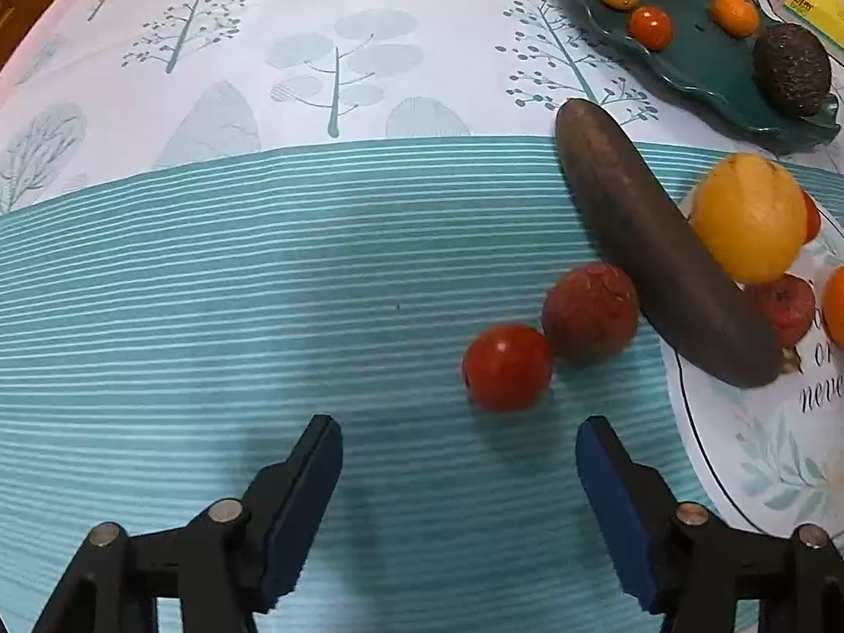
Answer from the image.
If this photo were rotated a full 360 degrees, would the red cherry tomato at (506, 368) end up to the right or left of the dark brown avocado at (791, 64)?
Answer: left
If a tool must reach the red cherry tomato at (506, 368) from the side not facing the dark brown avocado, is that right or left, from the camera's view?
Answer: left
